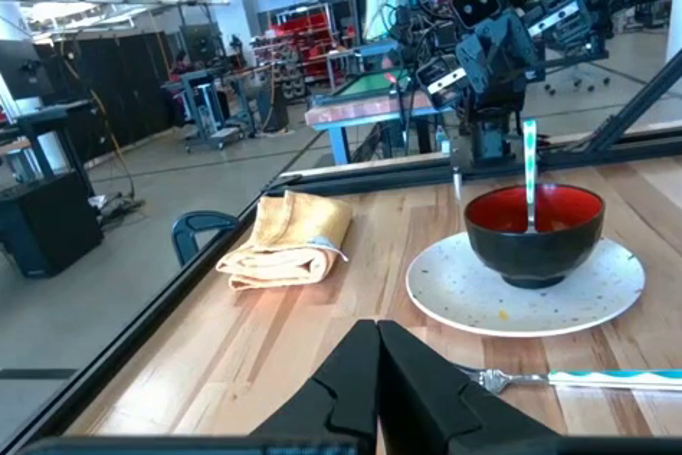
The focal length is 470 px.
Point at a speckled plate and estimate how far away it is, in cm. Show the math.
Location: (464, 295)
Opposite edges: (407, 282), (642, 290)
Size in the image = √((642 - 407)² + (290 - 282)²) = 235 px
Real size ≈ 19.5 cm
Depth = focal length · real size / size in the image = 470 · 19.5 / 235 = 39.0 cm
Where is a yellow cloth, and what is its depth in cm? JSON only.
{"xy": [288, 252], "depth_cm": 49.0}
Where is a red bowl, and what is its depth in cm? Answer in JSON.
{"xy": [534, 258], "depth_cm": 37.4}
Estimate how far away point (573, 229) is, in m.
0.357
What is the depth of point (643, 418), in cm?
27.5
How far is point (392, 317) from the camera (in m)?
0.420
